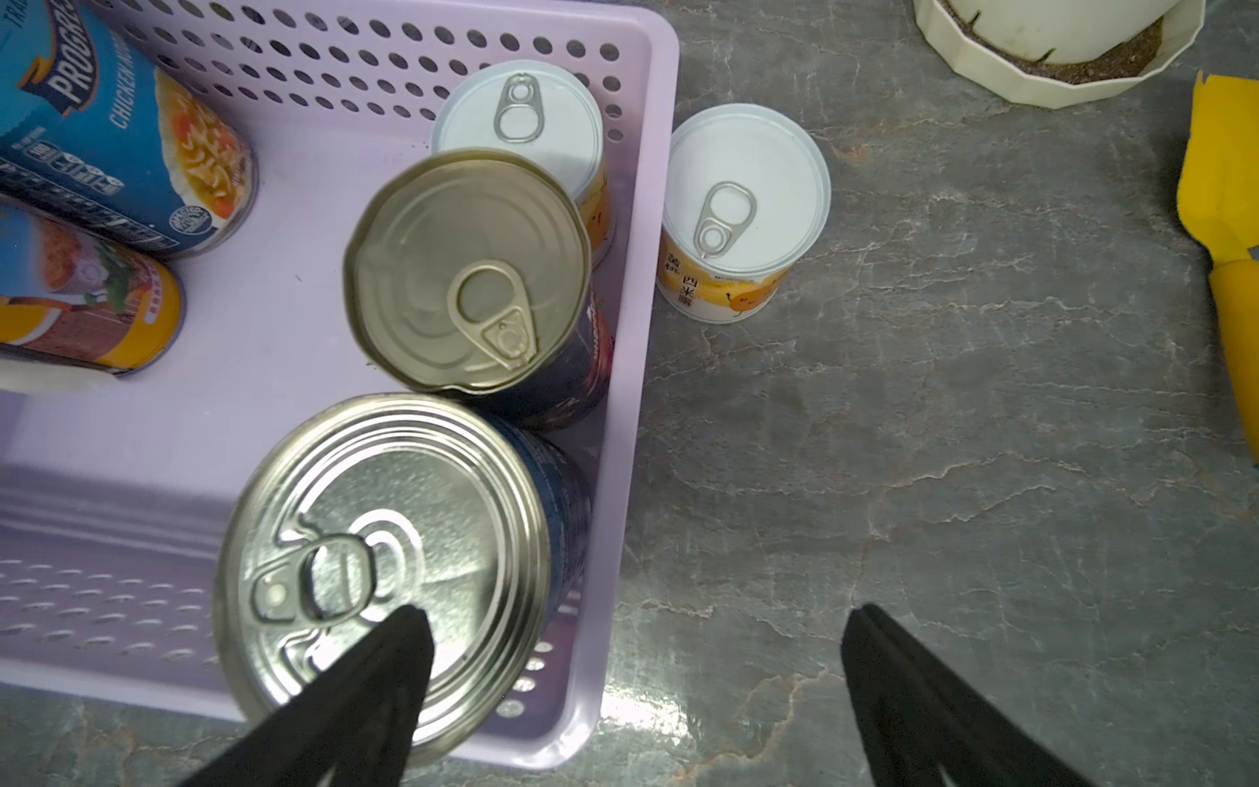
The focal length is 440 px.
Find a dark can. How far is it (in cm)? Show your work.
Position in the image: (474, 309)
Edges: (352, 326), (590, 270)
Apparent size = √((590 − 352)² + (326 − 270)²) = 244 px
True size ≈ 7.2 cm
Depth = focal length × true size ÷ apparent size = 440 × 7.2 ÷ 244 = 13.0 cm
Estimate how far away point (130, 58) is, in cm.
19.5
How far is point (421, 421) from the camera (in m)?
0.119
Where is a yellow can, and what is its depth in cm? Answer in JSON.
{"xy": [120, 293], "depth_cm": 21.3}
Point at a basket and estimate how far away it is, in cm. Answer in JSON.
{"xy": [128, 460], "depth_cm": 22.9}
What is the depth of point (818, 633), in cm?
21.3
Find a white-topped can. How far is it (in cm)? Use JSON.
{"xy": [749, 178], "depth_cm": 19.1}
